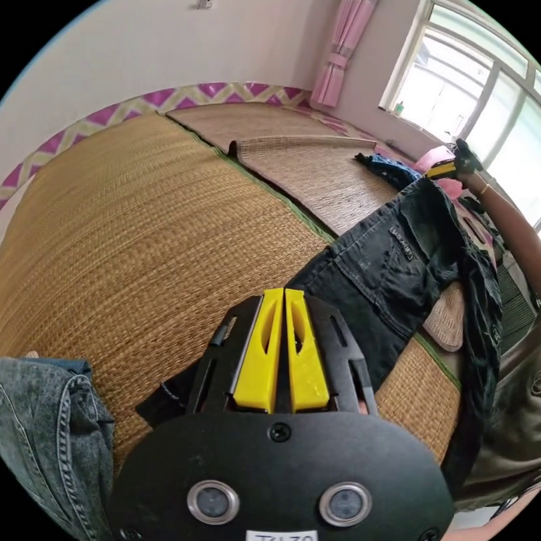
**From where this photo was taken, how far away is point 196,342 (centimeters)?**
roughly 20.5 cm

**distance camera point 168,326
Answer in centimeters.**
roughly 21.0 cm

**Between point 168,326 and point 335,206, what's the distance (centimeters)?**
roughly 40.6 cm

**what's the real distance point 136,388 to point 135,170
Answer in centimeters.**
roughly 54.3 cm

